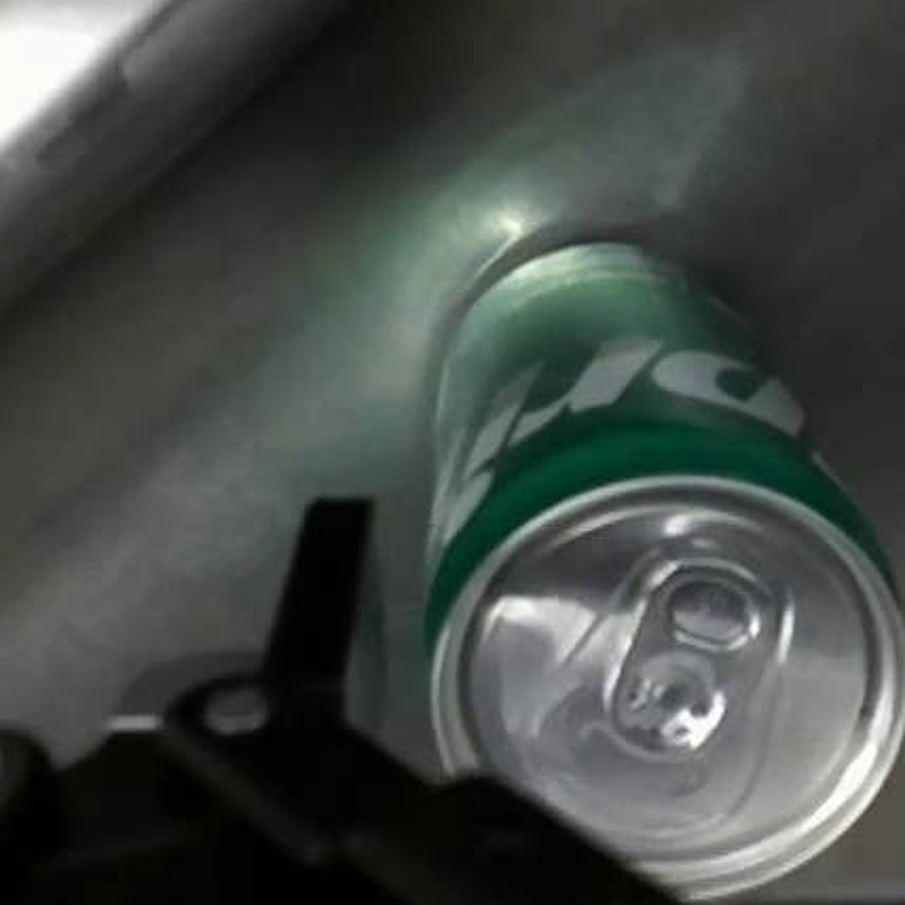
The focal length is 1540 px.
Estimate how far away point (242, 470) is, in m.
0.272
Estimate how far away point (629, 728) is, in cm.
17.6
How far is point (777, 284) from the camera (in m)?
0.263
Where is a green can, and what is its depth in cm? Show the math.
Pixel: (620, 432)
Edge pixels: (426, 569), (891, 569)
Size in the image = 891 - 426 = 465 px
Physical size ≈ 5.2 cm
Depth = focal length · physical size / size in the image = 1540 · 5.2 / 465 = 17.2 cm
